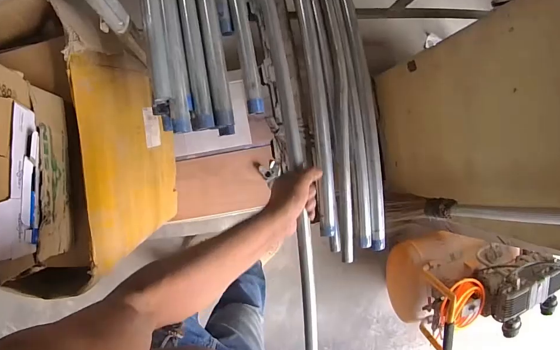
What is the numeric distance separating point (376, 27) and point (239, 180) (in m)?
0.809

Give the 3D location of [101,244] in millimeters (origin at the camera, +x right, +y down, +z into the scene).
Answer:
(-369, 159, 691)

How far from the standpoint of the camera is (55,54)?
0.680m

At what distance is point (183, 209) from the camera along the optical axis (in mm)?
1124

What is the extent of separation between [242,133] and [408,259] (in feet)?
2.358

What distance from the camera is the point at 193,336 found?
0.645 meters

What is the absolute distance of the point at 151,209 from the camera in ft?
2.970

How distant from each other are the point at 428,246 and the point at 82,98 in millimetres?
1193

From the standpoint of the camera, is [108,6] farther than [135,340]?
Yes

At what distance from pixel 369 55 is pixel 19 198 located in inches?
49.91

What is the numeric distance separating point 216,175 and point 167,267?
751mm

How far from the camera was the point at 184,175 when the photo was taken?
3.753ft

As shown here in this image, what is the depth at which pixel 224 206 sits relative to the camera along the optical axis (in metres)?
1.146

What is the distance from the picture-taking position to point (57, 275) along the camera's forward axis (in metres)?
0.921

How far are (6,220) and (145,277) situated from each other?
0.234 meters

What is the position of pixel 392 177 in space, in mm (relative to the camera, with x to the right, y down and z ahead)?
(389, 18, 1206)

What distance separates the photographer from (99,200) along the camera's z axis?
2.276ft

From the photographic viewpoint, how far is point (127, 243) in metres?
0.799

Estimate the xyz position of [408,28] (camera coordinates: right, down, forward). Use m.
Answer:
(0.560, -0.577, 1.351)
